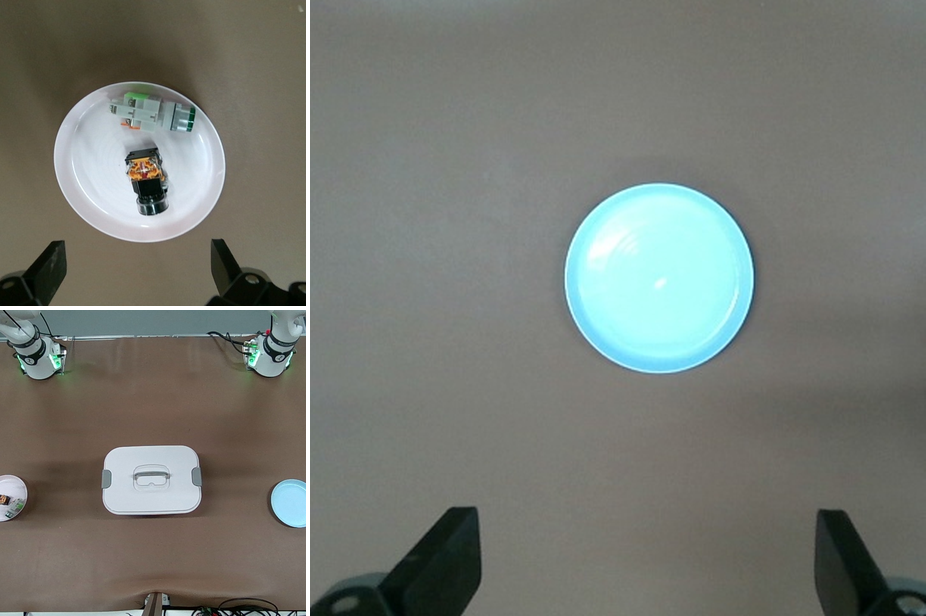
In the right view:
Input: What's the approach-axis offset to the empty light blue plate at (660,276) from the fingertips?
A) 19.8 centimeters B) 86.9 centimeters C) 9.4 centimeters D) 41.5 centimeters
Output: D
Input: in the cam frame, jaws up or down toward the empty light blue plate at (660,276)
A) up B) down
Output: A
